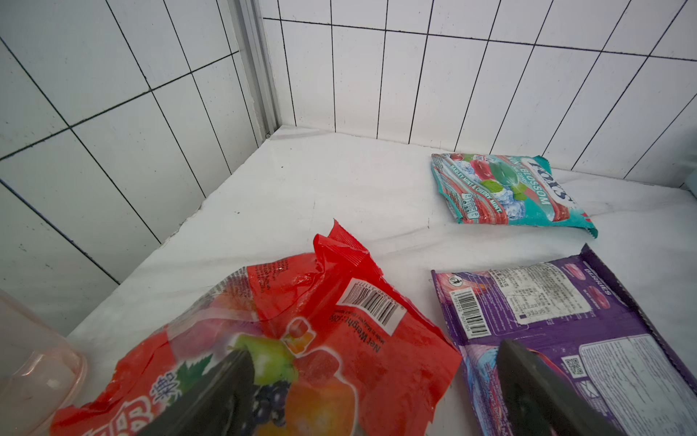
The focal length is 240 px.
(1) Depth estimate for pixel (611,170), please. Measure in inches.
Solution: 14.2
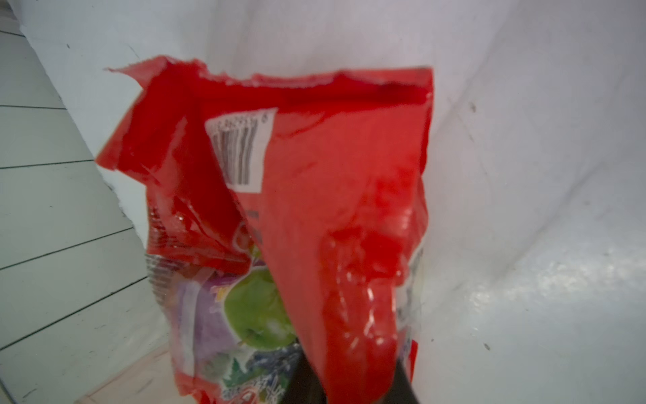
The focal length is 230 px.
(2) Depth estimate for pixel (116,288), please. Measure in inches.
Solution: 8.5
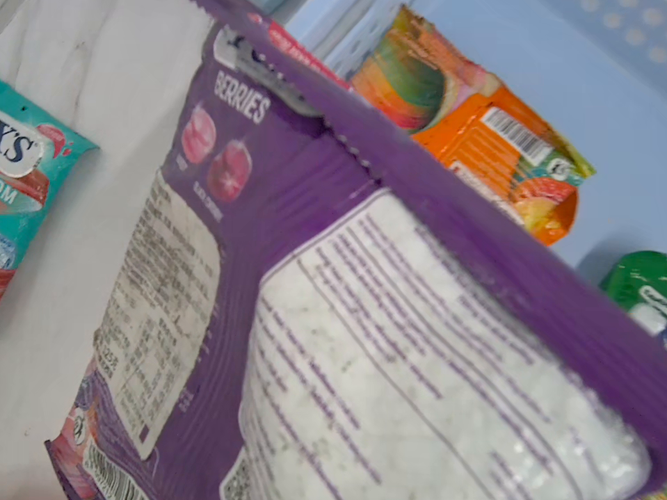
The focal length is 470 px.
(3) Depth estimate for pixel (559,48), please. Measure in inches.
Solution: 12.4
